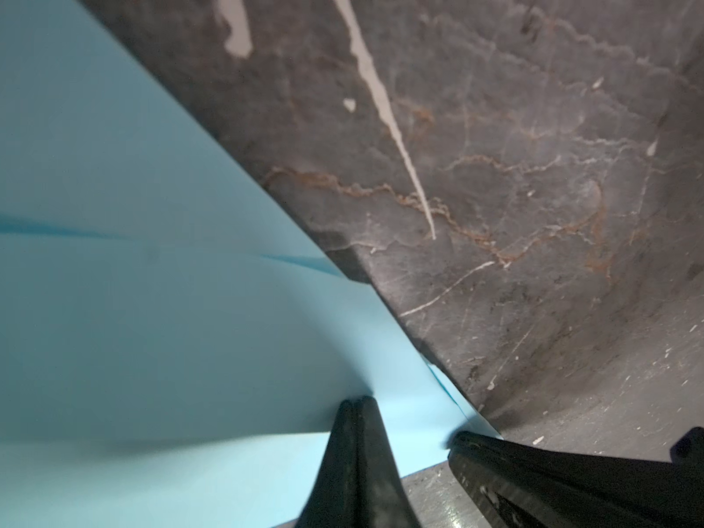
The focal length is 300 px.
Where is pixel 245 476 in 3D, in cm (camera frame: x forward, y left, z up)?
(9.4, 3.2, -6.1)

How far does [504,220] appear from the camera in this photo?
81mm

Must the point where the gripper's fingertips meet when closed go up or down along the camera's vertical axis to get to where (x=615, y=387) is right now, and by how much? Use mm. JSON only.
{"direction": "down", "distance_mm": 22}

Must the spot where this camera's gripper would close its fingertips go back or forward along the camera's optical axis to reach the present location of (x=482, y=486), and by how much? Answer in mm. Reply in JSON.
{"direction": "forward", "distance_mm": 23}

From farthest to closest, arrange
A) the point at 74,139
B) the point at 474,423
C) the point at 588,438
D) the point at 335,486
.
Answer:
the point at 588,438 → the point at 474,423 → the point at 335,486 → the point at 74,139

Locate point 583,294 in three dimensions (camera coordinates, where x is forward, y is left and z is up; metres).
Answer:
(0.113, -0.090, -0.011)

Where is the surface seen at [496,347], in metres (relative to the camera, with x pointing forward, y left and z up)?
(0.110, -0.054, -0.029)

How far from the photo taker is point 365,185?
0.206 ft

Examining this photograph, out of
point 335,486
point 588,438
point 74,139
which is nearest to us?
point 74,139

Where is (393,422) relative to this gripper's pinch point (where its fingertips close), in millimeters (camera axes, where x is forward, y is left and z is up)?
(11, -14, -6)

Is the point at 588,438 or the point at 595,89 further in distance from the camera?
the point at 588,438

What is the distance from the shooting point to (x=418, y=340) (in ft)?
0.306

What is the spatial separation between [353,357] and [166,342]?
0.150 feet

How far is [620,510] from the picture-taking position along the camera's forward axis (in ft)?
0.308

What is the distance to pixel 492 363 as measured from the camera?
114 mm

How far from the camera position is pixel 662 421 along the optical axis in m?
0.255

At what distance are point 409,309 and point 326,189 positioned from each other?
0.042m

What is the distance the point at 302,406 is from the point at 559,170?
0.095 metres

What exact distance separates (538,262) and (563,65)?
5.3 cm

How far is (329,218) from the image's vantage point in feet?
0.209

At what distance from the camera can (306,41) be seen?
47mm

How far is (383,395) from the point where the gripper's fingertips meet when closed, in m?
0.011

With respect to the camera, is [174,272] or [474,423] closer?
[174,272]

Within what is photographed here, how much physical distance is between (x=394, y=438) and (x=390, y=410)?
0.69 inches

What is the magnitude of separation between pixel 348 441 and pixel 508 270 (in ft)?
0.216

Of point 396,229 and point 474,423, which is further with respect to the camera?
point 474,423

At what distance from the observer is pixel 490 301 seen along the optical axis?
0.096 metres
